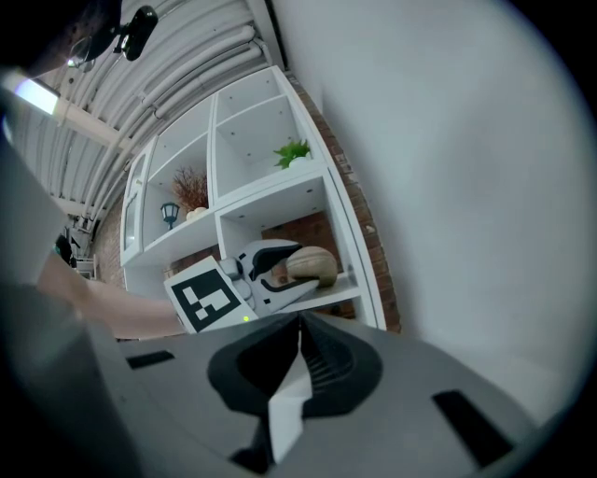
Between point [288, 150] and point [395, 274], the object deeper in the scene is point [395, 274].
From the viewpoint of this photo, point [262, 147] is 51.2 cm away.
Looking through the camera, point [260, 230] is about 51.2 cm away.
